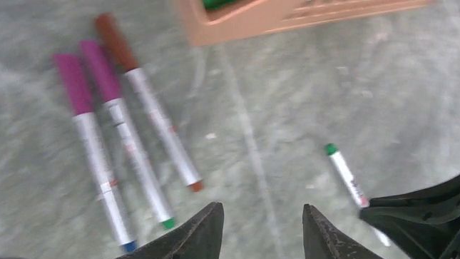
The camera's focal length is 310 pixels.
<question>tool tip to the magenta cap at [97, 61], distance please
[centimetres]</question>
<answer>About 15.9 cm from the magenta cap at [97, 61].</answer>
